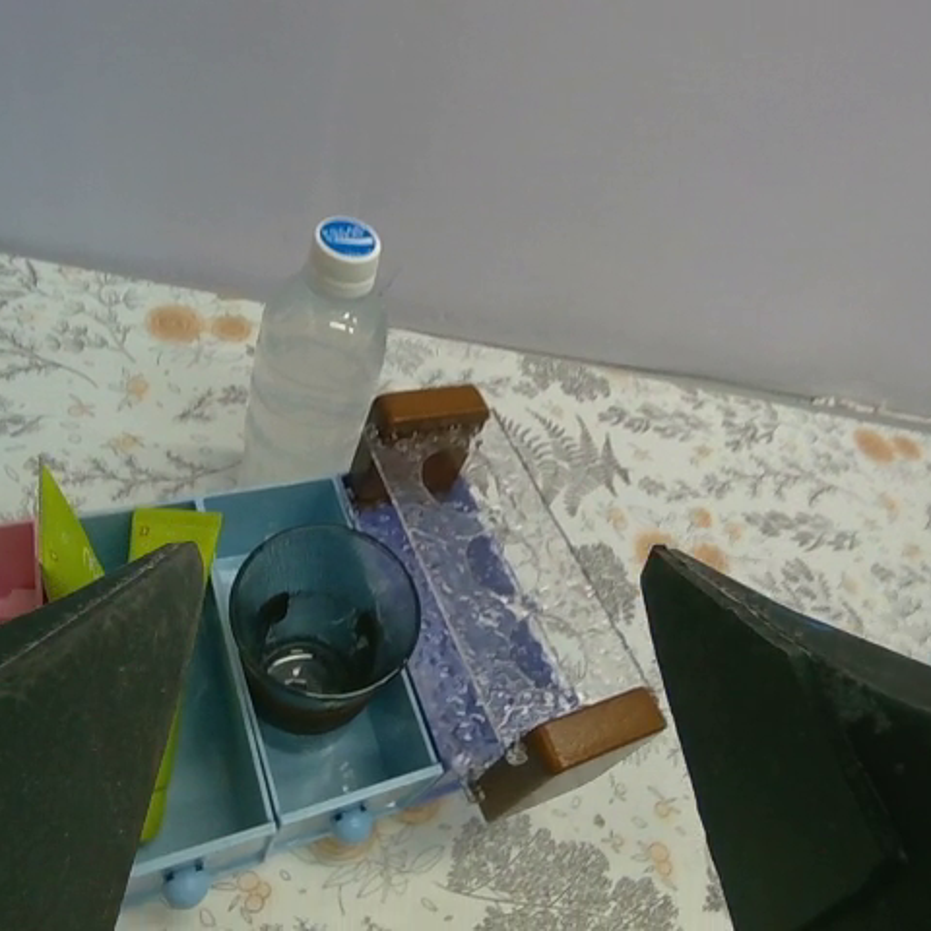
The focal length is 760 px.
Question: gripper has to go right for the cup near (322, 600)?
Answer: no

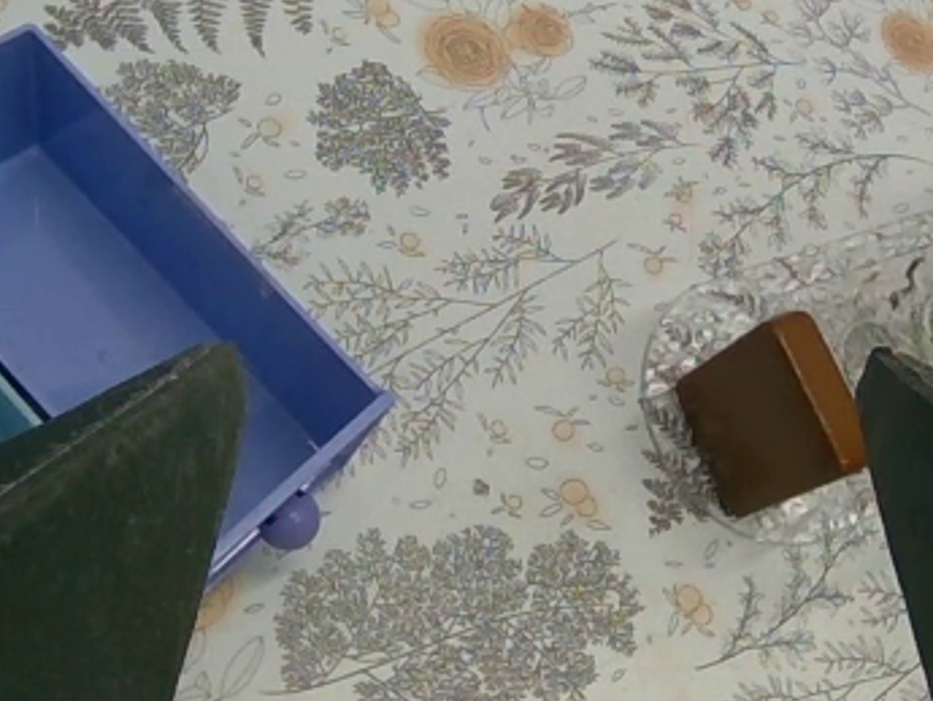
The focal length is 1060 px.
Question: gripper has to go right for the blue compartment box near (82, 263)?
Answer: no

